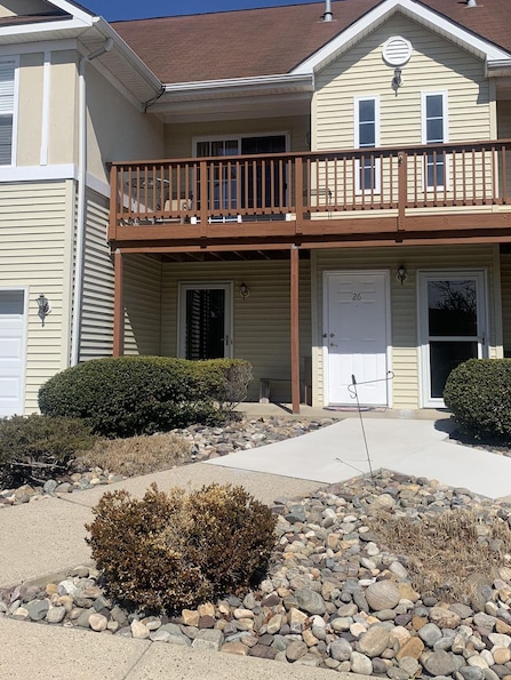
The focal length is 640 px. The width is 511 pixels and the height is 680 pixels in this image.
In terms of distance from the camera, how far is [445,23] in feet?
34.5

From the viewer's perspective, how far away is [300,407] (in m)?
10.6

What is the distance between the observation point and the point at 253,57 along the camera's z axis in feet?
40.6

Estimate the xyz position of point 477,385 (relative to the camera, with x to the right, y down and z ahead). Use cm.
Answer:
(271, 55, 793)

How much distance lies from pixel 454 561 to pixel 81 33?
8743 millimetres

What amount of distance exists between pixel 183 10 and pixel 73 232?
1022 cm

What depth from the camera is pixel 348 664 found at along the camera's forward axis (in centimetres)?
307

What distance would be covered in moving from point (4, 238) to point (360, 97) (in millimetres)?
6551

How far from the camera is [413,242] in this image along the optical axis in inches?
388

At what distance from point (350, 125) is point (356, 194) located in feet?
4.71

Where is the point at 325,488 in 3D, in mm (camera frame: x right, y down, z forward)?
(617, 1307, 5817)

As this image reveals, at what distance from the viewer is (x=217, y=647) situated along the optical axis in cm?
320

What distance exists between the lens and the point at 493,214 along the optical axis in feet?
31.3

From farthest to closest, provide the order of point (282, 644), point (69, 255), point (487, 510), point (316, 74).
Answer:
point (316, 74)
point (69, 255)
point (487, 510)
point (282, 644)

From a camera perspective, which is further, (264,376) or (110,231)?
(264,376)

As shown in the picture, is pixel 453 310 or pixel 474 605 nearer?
pixel 474 605

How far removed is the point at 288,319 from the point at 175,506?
855cm

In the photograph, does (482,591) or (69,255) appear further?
(69,255)

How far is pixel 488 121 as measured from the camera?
1068 cm

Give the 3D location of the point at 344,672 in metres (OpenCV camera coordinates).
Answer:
(0.40, 1.48, 3.00)

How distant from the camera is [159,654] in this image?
3091mm

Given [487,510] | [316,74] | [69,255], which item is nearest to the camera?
[487,510]

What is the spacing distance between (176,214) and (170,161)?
0.85m
